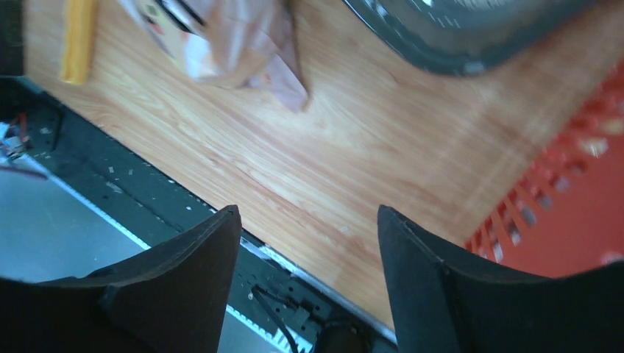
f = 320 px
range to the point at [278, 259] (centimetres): 41
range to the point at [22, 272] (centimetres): 59
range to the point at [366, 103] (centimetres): 33
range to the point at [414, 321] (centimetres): 9
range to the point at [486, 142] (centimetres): 30
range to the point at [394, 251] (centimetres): 11
